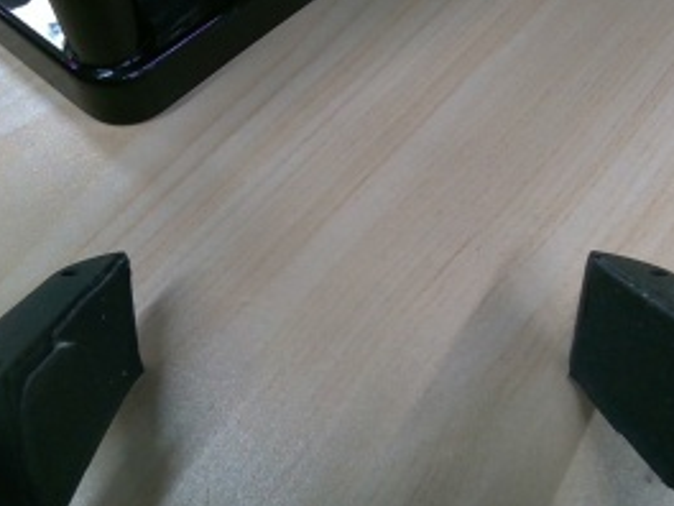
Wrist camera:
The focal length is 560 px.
- the spot at pixel (652, 246) camera depth: 12 cm.
- estimated depth of the spot at pixel (192, 126): 13 cm.
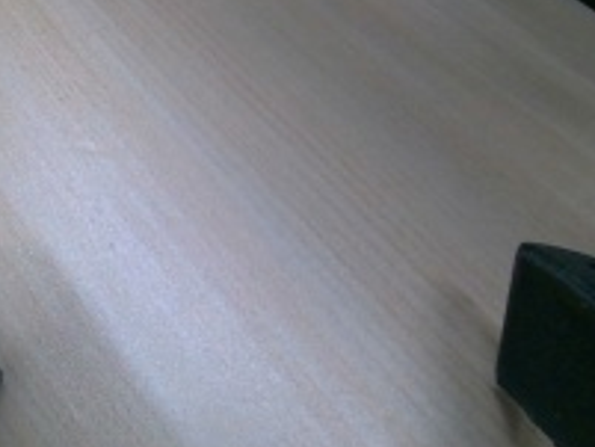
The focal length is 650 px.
- the spot at pixel (549, 72) camera depth: 14 cm.
- estimated depth of the spot at pixel (1, 214): 11 cm.
